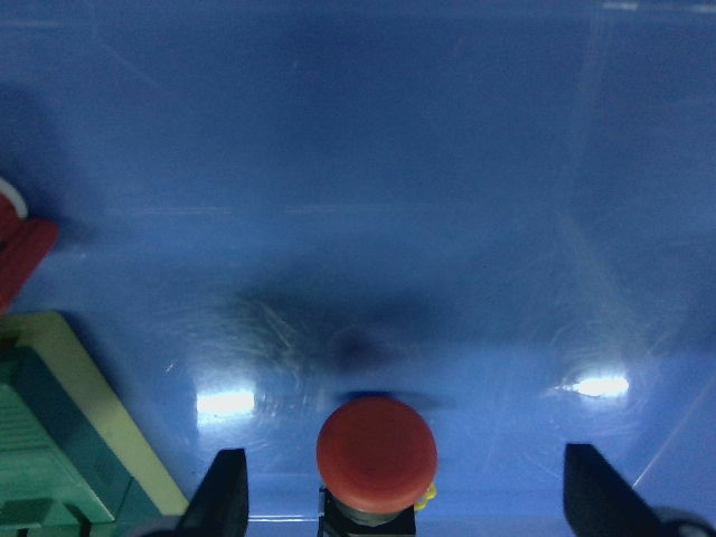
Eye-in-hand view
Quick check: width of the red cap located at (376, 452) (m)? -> 0.038 metres
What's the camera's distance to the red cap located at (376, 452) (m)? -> 0.160 metres
